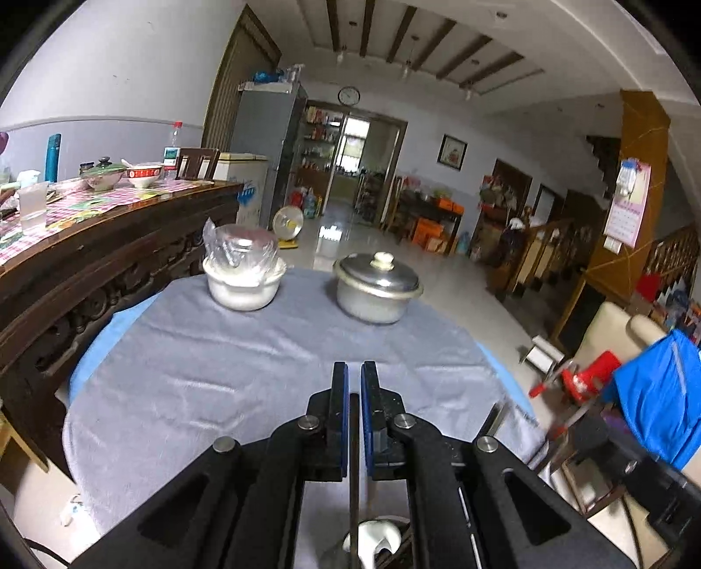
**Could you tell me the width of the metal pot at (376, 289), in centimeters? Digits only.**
20.1

